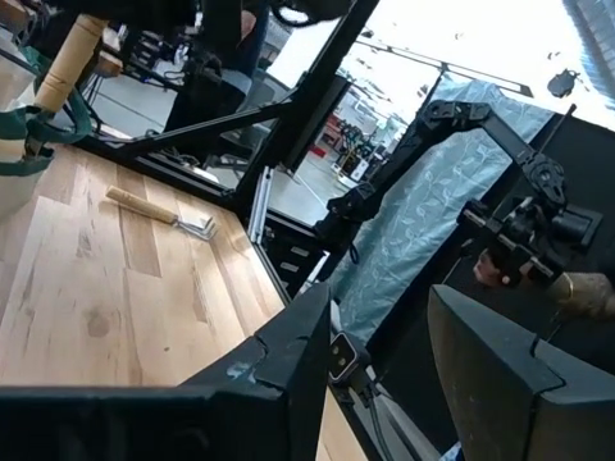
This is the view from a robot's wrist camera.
[INFO] pixel [39, 243] depth (from camera) (millimeters): 411
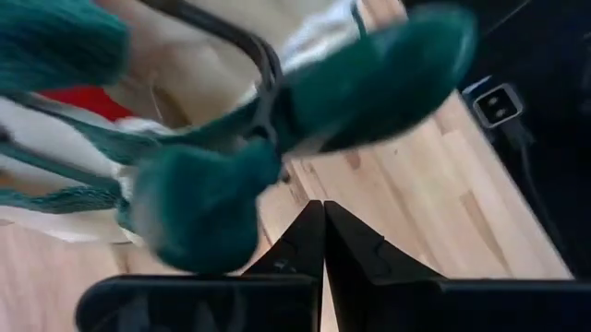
[INFO] pixel [428, 226] depth (from camera) (millimeters): 288
